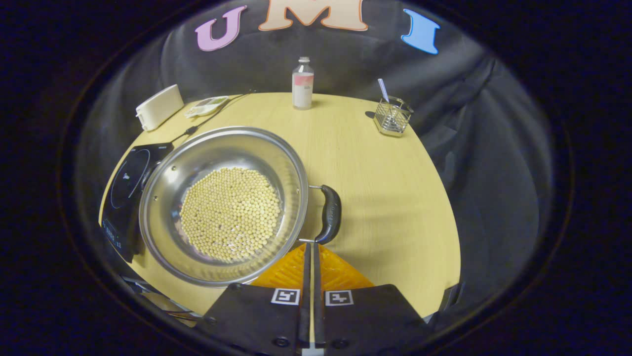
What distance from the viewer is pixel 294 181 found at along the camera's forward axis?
0.206 meters

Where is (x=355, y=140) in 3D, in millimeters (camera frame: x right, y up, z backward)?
(94, 113, -364)

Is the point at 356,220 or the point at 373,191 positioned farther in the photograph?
the point at 373,191

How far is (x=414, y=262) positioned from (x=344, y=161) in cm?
25.4

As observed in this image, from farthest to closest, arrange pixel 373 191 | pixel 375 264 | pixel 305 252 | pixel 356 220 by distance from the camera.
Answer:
pixel 373 191, pixel 356 220, pixel 375 264, pixel 305 252

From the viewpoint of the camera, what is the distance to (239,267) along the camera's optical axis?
158 mm

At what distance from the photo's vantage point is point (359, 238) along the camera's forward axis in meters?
0.218

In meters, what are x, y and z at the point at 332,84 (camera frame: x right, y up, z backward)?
(0.062, 0.434, -0.513)

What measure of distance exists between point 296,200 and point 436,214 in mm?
271

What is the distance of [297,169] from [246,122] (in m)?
0.310

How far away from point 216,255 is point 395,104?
0.588m

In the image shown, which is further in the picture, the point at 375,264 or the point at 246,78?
the point at 246,78

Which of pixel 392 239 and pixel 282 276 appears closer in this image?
pixel 282 276

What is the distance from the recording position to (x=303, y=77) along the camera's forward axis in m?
0.356

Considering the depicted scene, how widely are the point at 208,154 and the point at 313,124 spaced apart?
27.0cm

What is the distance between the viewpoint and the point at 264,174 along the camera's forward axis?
27.0cm

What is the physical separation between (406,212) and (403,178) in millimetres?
90

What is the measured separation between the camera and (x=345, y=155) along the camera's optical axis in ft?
1.068

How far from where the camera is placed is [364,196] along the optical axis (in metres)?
0.266

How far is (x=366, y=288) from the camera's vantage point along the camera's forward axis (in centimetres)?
6.5

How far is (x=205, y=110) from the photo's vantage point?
419 millimetres

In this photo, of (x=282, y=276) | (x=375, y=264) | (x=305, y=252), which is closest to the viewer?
(x=282, y=276)

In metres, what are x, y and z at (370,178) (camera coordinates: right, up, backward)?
(0.103, 0.008, -0.292)
